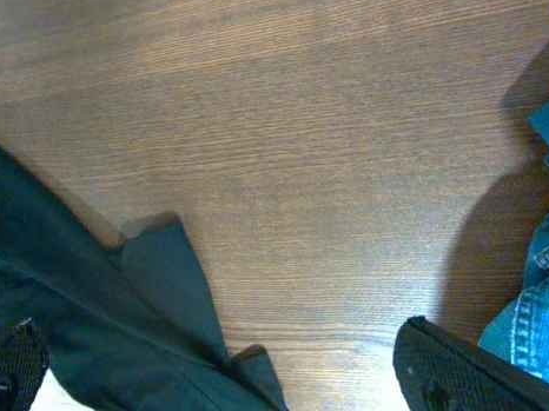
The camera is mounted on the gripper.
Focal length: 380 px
how far is the denim at (542, 333) in front of gripper along the direction its pointing
=> 12 centimetres more.
In which lateral direction, left or right, does the denim at (542, 333) sit relative to the gripper?
=> Looks like right.
